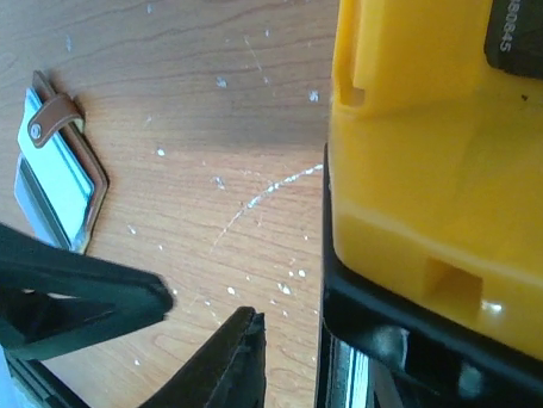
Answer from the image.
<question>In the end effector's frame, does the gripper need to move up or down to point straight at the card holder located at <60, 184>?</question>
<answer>down</answer>
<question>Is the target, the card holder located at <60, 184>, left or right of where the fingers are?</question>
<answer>left</answer>
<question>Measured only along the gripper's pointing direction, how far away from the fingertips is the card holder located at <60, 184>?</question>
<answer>approximately 208 mm</answer>
